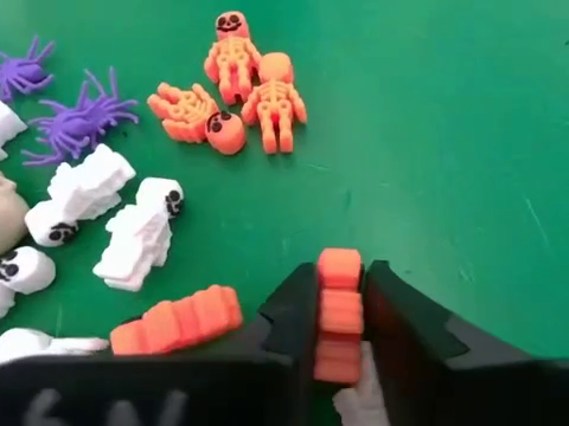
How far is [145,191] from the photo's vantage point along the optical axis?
122mm

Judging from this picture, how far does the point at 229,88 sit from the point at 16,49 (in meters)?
0.09

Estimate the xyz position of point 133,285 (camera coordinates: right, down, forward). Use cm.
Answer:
(-4.3, 2.1, 11.3)

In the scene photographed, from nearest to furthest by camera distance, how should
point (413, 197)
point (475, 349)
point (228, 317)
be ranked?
point (475, 349) → point (228, 317) → point (413, 197)

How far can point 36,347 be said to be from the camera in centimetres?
10.7

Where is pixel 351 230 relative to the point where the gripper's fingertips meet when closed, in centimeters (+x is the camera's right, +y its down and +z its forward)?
(0.5, -1.3, 1.5)

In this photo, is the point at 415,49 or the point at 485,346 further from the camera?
the point at 415,49

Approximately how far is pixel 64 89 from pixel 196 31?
5.4 cm

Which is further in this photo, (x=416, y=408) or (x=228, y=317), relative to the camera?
(x=228, y=317)

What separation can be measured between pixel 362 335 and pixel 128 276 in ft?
0.22

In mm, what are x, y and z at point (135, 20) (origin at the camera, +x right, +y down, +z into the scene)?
(-59, -77, 157)

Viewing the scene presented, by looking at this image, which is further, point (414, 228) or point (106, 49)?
point (106, 49)

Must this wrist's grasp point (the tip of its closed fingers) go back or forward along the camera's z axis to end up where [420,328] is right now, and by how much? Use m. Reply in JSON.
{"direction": "back", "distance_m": 0.039}

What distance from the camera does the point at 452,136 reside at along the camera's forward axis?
13.3cm

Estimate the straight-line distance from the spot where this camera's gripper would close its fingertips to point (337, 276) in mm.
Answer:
6

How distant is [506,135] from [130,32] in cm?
14.8

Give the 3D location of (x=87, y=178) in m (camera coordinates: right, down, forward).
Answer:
(-0.060, -0.011, 0.120)

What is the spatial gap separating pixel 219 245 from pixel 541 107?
0.12 metres

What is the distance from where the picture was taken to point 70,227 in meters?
0.12

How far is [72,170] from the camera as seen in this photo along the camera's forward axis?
12.0cm

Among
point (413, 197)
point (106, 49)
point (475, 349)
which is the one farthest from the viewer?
point (106, 49)

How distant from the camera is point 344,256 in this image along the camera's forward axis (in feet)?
0.35

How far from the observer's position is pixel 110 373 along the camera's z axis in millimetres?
37

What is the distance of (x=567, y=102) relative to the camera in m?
0.14

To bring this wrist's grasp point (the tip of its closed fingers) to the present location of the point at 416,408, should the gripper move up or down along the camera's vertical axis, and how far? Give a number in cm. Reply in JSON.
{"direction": "down", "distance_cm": 1.9}

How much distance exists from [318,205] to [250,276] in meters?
0.03

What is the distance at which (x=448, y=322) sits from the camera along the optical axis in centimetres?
7.0
